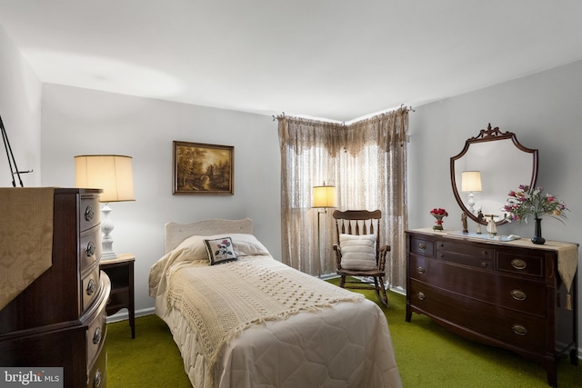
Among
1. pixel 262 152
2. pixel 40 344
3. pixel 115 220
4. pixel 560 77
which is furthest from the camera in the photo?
pixel 262 152

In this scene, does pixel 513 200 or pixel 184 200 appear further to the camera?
pixel 184 200

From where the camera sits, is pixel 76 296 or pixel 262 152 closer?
pixel 76 296

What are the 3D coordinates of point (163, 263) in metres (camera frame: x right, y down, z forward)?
(-1.36, 0.73, 3.12)

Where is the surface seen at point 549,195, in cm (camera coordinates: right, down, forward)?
(233, 2, 264)

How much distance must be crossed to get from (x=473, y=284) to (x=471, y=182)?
1135mm

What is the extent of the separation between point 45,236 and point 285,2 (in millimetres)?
1714

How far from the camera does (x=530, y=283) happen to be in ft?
7.50

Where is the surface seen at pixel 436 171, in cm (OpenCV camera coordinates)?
(177, -28, 358)

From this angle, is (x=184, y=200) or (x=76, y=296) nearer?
(x=76, y=296)

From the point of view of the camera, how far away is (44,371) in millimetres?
1108

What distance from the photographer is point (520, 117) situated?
287 centimetres

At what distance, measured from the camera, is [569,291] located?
2299 millimetres

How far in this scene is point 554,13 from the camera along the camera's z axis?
1862 mm

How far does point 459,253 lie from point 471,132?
139 centimetres

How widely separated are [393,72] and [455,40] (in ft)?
2.09

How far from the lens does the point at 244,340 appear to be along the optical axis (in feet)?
4.98

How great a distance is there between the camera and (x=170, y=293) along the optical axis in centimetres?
263

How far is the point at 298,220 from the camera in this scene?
4.32 m

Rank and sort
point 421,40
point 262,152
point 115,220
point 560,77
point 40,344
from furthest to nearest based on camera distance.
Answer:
point 262,152, point 115,220, point 560,77, point 421,40, point 40,344

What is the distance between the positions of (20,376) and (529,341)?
3105 millimetres

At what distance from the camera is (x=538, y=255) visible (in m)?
2.25

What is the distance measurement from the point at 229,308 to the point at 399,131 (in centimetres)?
314
